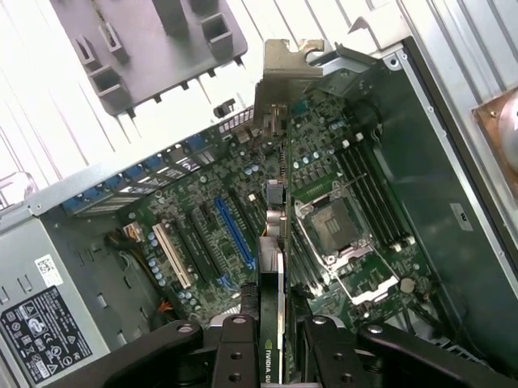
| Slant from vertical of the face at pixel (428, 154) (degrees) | 7 |
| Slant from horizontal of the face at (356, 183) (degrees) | 5 |
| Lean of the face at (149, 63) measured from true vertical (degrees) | 89 |
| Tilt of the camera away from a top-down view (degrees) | 3 |
